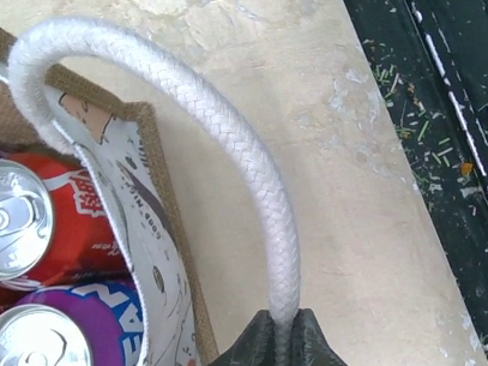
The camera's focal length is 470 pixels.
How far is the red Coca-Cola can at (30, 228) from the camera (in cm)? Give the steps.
True size ≈ 6.2 cm
Edge pixels: (17, 153), (40, 286)
Apparent size = √((40 - 17)² + (286 - 153)²) = 135 px
Distance from the camera = focal length × true size / apparent size = 470 × 6.2 / 135 = 21.6 cm
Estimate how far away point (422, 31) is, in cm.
29.8
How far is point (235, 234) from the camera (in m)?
0.311
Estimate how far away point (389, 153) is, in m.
0.301
